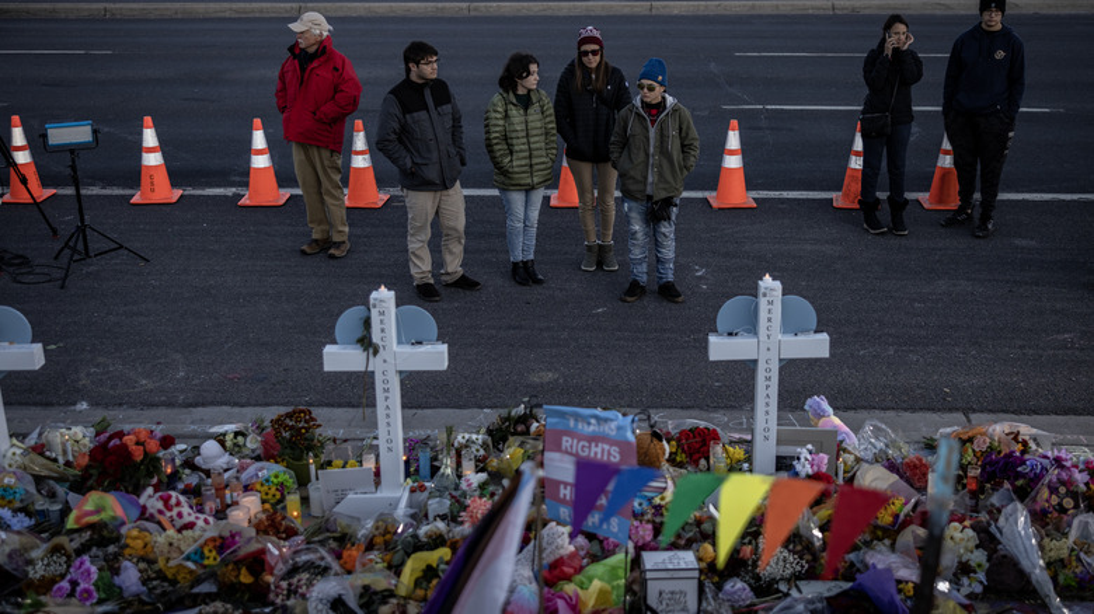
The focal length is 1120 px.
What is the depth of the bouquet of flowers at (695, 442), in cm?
615.6
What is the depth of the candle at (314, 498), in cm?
593.4
